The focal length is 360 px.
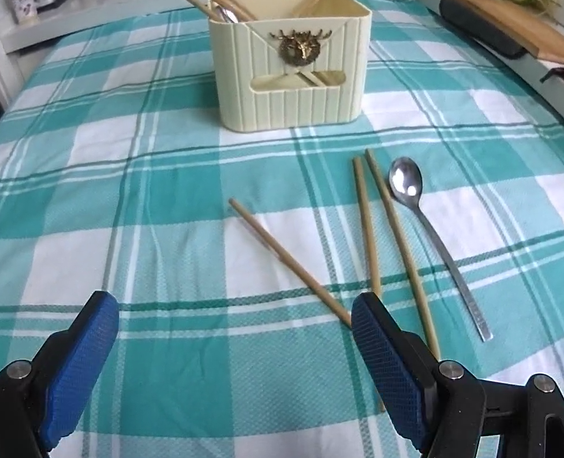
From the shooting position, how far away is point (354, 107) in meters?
0.37

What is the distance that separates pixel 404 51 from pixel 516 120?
0.22 meters

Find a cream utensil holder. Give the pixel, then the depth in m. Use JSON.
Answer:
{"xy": [289, 66], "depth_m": 0.313}

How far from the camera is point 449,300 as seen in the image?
0.809ft

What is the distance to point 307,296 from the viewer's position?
248 millimetres

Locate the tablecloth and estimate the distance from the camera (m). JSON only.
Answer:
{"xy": [144, 178], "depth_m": 0.322}

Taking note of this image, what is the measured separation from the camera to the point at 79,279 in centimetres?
25.1

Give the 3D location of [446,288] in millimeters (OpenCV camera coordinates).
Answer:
(128, 47, 254)

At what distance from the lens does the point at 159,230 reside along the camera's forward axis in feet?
0.94

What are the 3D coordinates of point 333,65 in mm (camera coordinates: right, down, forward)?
(55, -157, 321)

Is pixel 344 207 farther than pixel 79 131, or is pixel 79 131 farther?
pixel 79 131

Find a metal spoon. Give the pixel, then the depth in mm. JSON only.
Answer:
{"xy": [438, 242], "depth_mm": 280}

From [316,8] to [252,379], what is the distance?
0.40 m

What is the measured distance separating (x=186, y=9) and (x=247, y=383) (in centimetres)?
73.9

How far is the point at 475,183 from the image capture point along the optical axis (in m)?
0.33

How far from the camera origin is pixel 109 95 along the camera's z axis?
0.42 metres

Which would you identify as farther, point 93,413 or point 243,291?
point 243,291

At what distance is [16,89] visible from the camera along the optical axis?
64.5cm

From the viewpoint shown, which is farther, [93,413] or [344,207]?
[344,207]

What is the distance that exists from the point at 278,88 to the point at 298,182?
0.328ft
